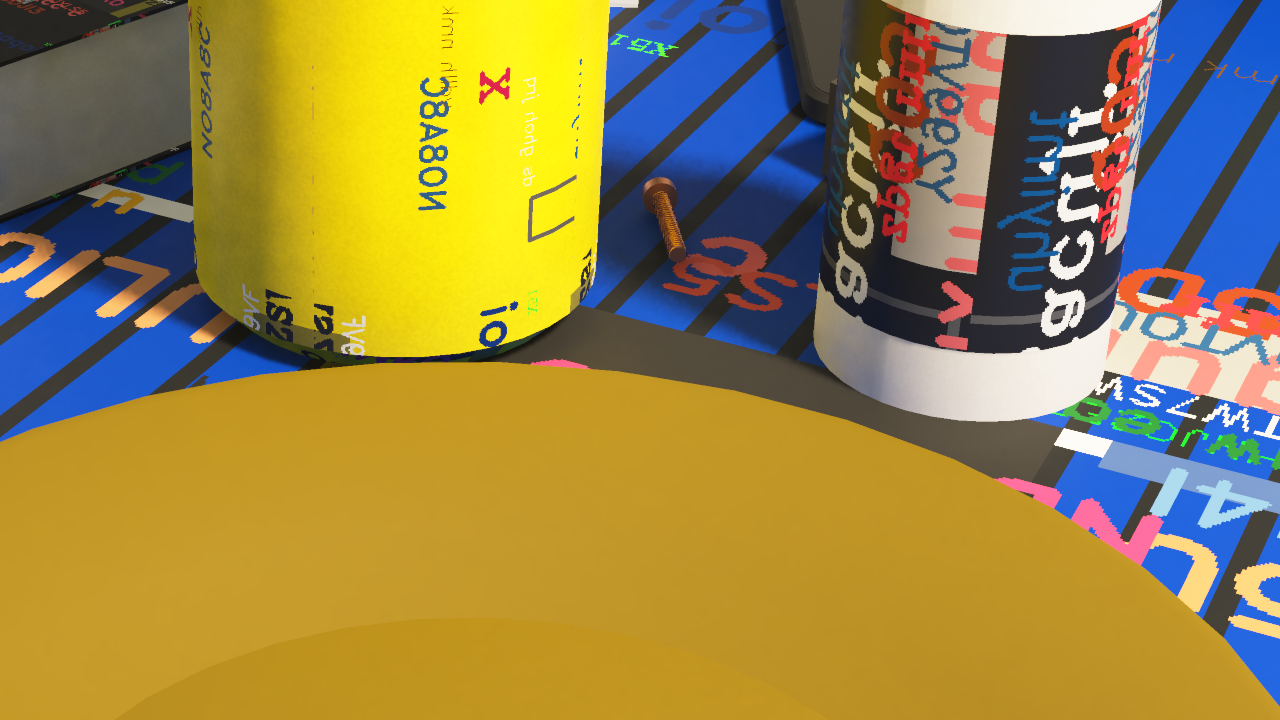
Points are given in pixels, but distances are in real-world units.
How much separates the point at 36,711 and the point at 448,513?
0.082 meters

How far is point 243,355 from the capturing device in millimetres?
546

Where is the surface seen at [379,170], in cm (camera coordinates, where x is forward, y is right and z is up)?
(51.7, -4.8, 3.5)

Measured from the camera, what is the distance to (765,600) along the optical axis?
0.466m

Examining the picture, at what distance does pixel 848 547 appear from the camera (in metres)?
0.470

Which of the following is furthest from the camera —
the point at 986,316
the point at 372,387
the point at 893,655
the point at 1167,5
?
the point at 1167,5

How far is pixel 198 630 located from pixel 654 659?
74 mm

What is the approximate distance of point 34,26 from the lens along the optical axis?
590 millimetres

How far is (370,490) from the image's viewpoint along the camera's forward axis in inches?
18.90

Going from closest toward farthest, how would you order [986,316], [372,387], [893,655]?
1. [893,655]
2. [372,387]
3. [986,316]

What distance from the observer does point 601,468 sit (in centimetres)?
48.6

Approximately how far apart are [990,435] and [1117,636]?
97mm

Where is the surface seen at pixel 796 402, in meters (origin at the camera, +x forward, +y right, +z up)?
(0.541, 0.030, -0.008)

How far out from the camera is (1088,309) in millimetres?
536

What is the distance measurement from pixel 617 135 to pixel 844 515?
19.1 cm

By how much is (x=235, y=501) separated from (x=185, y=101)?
172 millimetres

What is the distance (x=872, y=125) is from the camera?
20.54 inches

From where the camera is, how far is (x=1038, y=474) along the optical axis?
0.523 m

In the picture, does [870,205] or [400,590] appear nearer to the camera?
[400,590]

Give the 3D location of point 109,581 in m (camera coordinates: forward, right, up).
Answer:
(0.456, -0.086, -0.036)

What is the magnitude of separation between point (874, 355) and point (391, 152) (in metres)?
0.101
